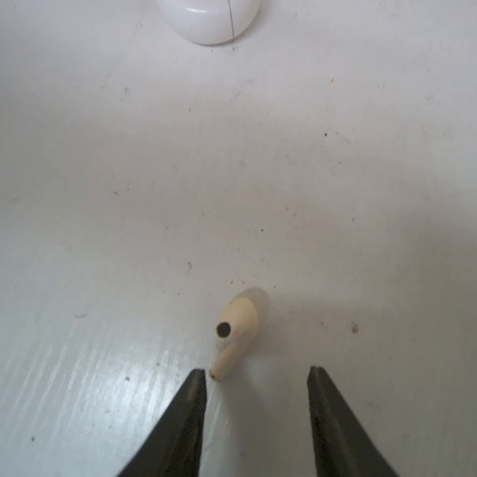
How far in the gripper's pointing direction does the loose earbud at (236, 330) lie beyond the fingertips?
The remaining forward travel before the fingers are even with the loose earbud at (236, 330) is 1.9 centimetres.
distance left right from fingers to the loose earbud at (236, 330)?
Compared with the fingertips, the loose earbud at (236, 330) sits off to the side by 0.7 centimetres left.
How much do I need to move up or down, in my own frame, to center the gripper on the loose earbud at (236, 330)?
In the eye-in-hand camera, the up/down gap between the gripper's aim and the loose earbud at (236, 330) is 0.5 centimetres up.
